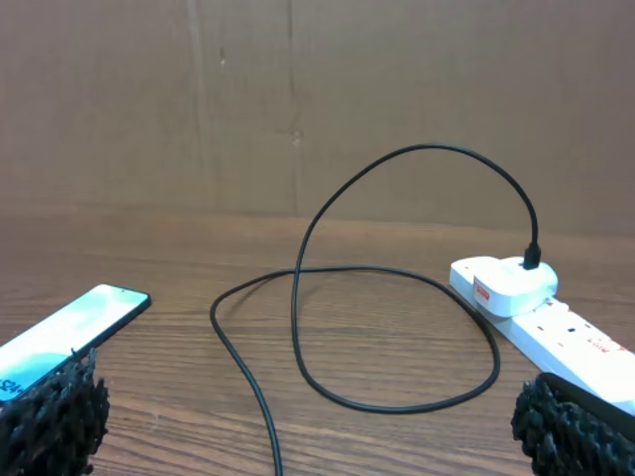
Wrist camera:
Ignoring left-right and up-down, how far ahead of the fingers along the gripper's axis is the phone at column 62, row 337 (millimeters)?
244mm

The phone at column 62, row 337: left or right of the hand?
Left

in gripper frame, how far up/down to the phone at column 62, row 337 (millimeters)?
176mm down

